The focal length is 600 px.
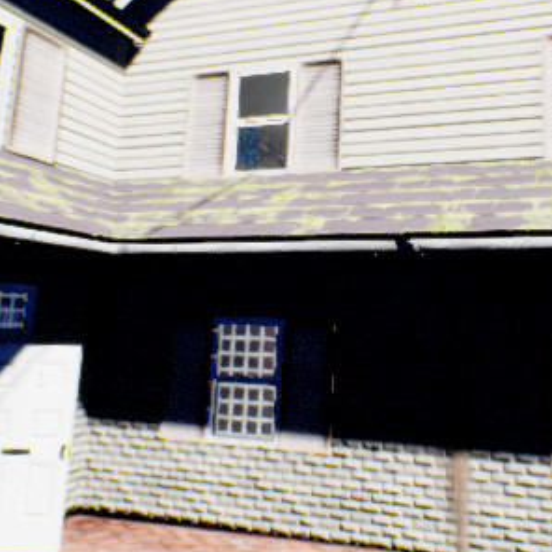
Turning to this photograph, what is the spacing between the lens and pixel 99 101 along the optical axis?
908 centimetres

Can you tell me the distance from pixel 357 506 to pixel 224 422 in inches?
210

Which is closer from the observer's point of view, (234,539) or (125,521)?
(234,539)

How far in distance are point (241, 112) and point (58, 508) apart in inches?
311

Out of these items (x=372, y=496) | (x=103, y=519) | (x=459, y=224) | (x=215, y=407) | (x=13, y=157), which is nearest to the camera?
(x=459, y=224)

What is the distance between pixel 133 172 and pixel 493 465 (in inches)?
252

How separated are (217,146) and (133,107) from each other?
1682 millimetres

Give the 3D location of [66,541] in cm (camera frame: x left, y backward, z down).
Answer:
(238, -808, 310)

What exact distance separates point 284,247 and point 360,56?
313cm

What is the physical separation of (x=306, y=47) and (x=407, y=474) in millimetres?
5708

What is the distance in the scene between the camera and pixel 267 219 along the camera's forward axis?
23.1ft

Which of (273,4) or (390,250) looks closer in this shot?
(390,250)

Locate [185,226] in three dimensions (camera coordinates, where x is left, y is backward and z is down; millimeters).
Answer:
(1019, -7442, -631)

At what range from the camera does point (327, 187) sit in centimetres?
739

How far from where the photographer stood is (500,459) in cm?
657

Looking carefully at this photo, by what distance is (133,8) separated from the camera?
945 cm

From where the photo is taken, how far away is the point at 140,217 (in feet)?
26.3

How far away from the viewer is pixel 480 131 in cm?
691

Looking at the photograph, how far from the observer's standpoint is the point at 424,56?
7316mm

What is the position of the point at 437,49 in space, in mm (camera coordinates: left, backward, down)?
(-2089, -7241, -2949)

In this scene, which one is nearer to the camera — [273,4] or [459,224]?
[459,224]

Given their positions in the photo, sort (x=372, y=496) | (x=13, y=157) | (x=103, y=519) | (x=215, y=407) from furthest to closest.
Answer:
(x=103, y=519)
(x=215, y=407)
(x=13, y=157)
(x=372, y=496)

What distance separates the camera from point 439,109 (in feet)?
23.5
